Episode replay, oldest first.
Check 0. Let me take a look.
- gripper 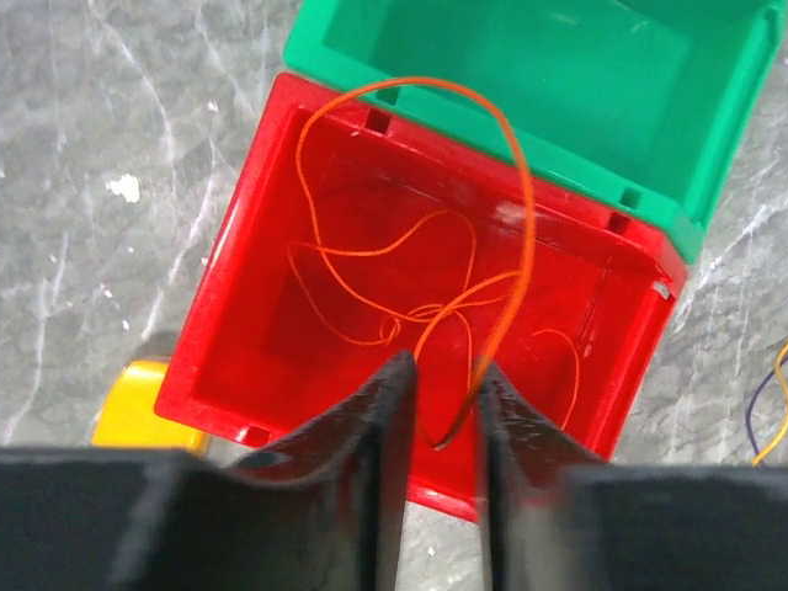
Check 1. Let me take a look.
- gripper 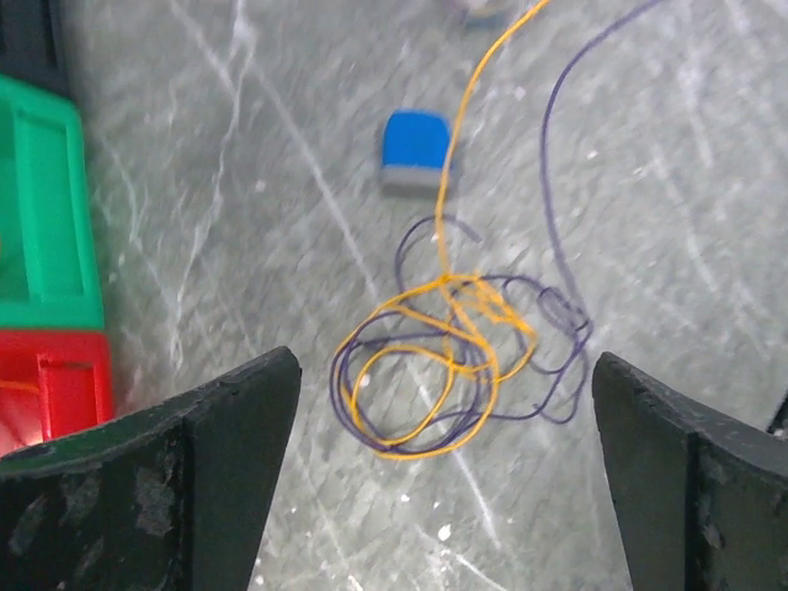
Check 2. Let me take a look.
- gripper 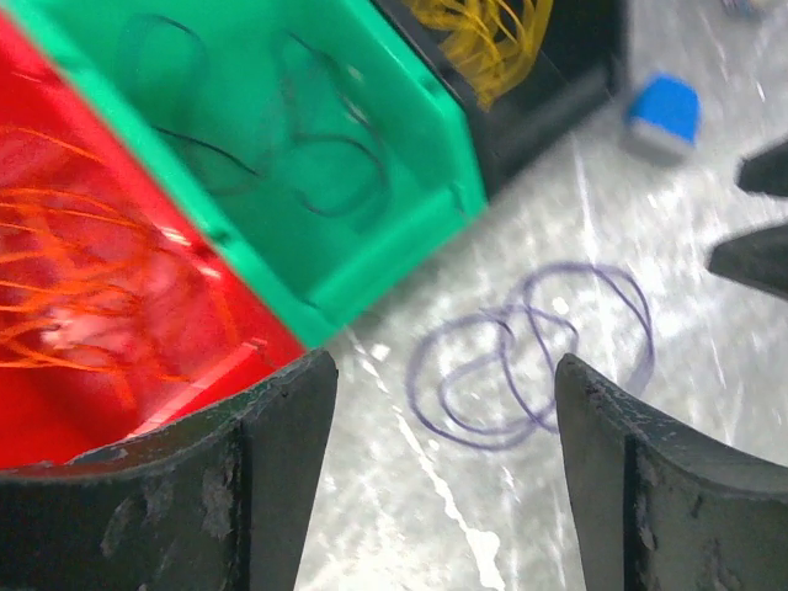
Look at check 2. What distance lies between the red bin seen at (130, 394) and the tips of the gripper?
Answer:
Distance is 19.9 cm.
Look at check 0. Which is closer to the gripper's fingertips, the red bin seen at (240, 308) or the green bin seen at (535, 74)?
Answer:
It's the red bin.
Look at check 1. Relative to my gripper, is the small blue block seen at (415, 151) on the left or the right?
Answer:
From what I can see, left.
